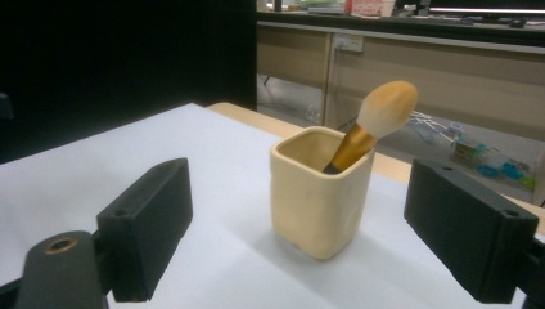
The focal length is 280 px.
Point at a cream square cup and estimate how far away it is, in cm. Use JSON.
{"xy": [316, 198], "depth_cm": 24.4}
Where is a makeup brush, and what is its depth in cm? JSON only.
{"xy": [388, 104], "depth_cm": 23.5}
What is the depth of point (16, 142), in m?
0.796
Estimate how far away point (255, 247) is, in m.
0.306
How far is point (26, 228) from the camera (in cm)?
33.1
